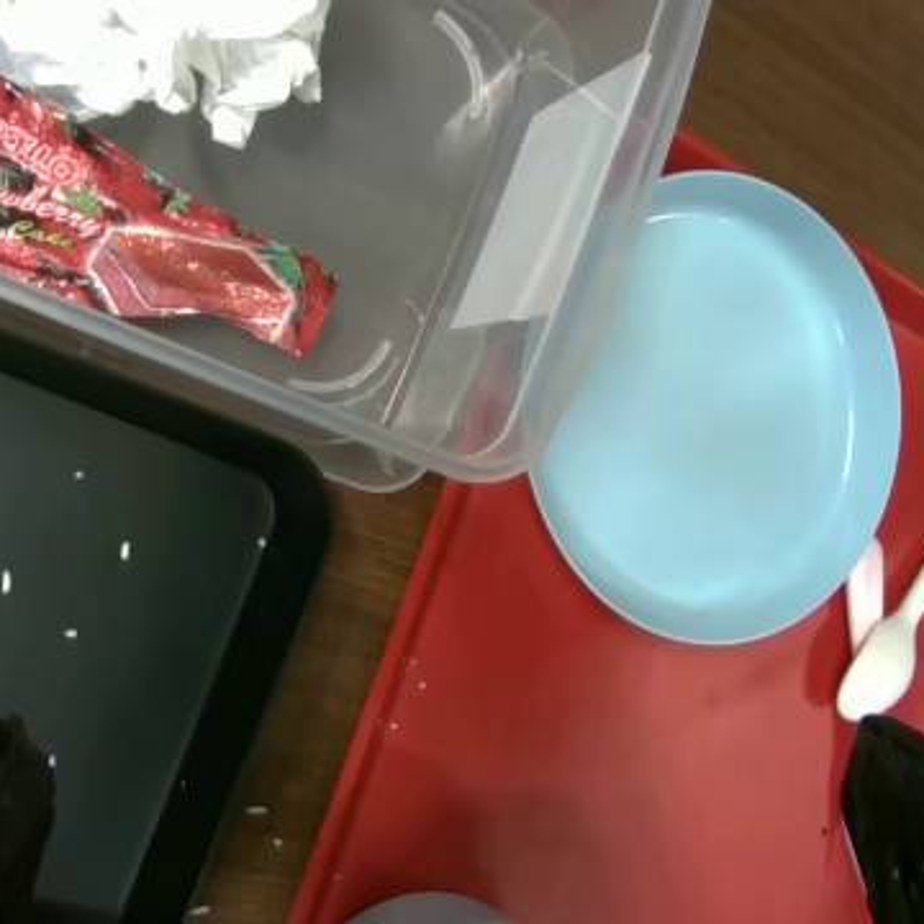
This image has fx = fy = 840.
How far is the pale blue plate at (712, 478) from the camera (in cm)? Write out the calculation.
Real size ≈ 18.1 cm
Opposite edges: (650, 631), (824, 222)
Size in the image = sqrt((824 - 650)^2 + (631 - 222)^2) = 444 px
Depth = focal length * real size / size in the image = 840 * 18.1 / 444 = 34.2 cm
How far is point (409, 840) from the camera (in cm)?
29.8
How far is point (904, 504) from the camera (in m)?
0.389
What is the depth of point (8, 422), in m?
0.248
